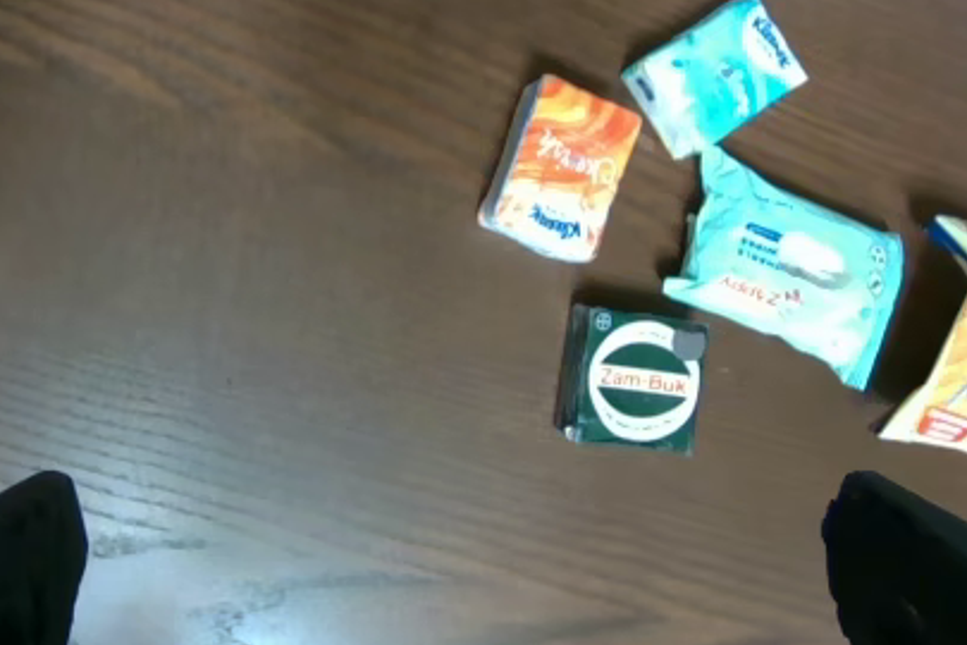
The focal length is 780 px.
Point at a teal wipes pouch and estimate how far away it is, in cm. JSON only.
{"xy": [793, 273], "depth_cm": 37.0}
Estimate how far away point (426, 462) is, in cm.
36.2
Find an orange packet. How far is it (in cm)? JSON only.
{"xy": [571, 142], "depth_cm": 35.1}
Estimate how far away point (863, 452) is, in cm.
41.5
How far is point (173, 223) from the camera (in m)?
0.34
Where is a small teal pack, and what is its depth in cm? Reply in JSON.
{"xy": [710, 82], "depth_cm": 36.7}
